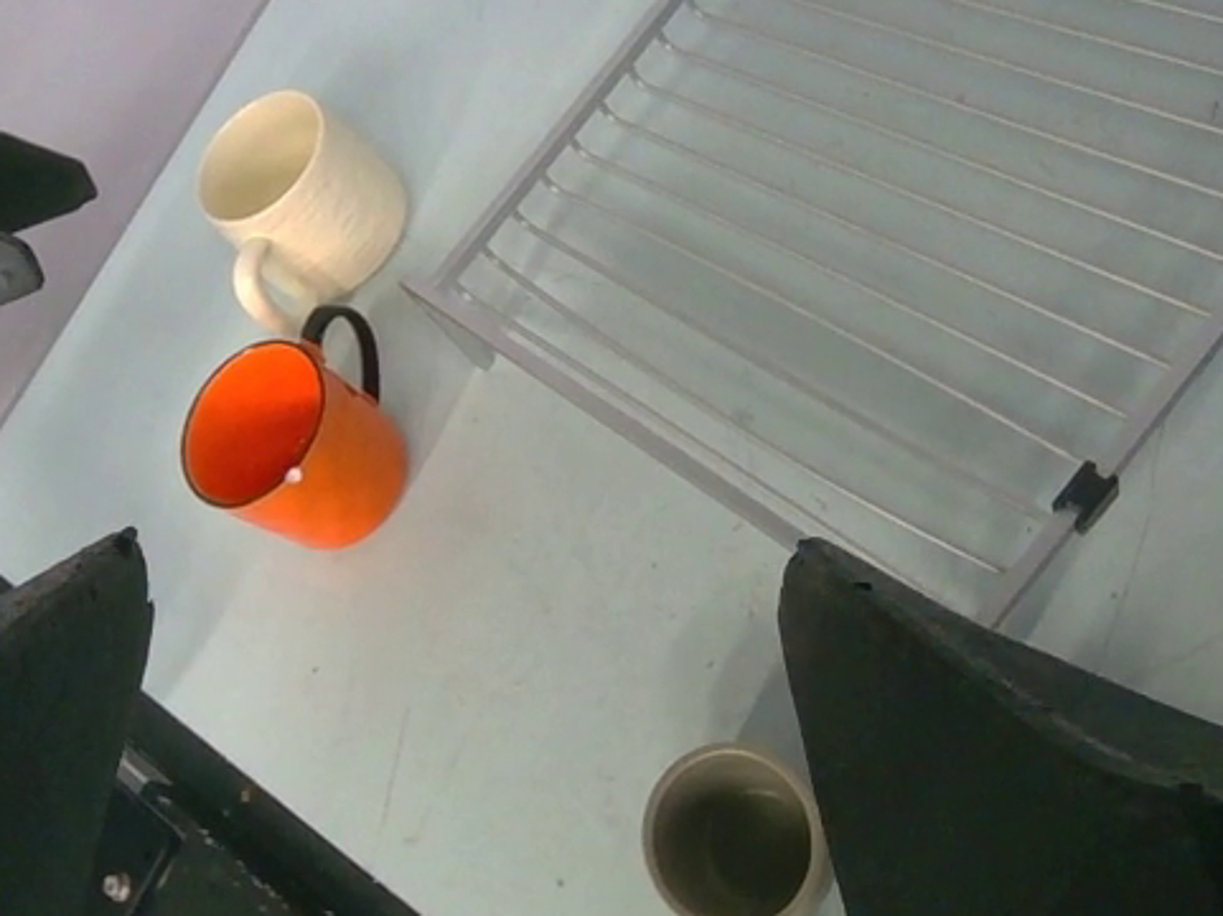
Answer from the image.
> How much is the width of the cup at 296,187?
5 inches.
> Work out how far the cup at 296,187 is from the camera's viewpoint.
23 inches.
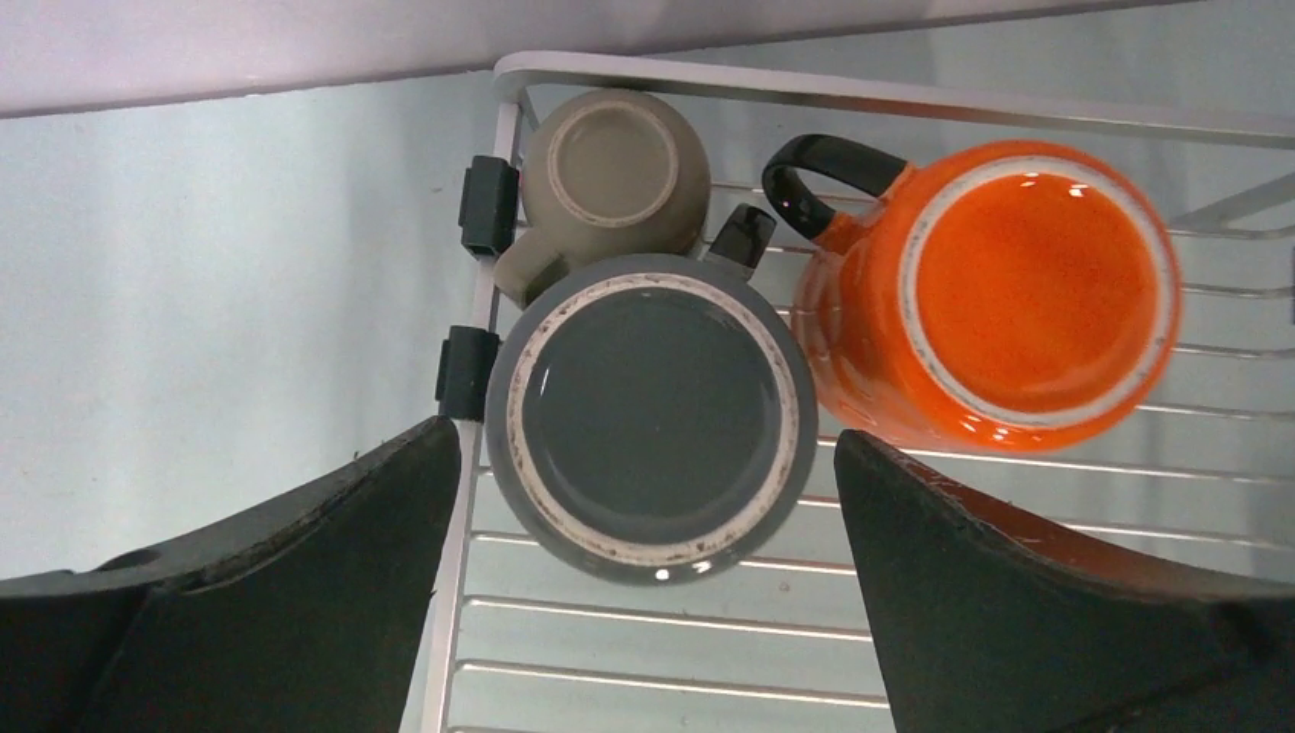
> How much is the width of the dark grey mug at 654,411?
3 inches.
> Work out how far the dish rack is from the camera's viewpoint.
11 inches.
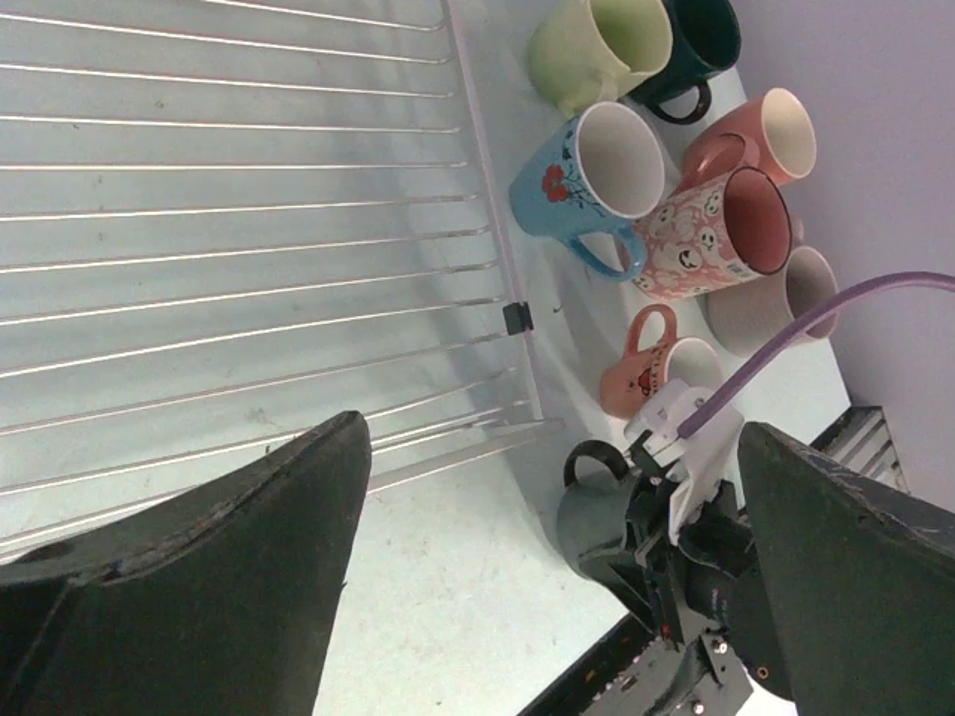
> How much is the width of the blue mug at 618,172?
4 inches.
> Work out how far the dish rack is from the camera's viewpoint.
15 inches.
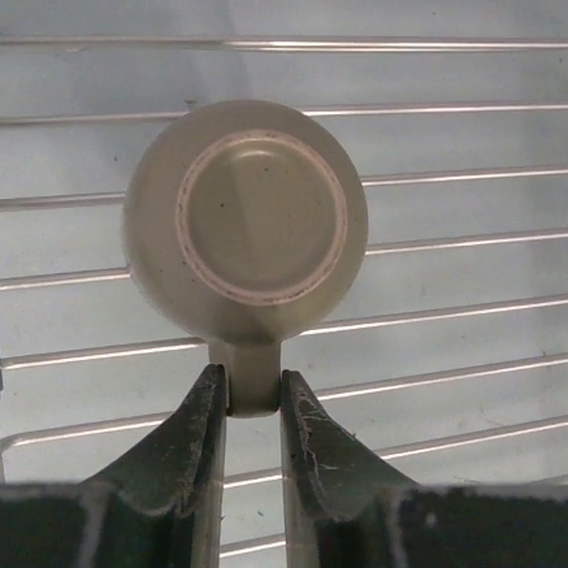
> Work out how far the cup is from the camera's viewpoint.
5 inches.
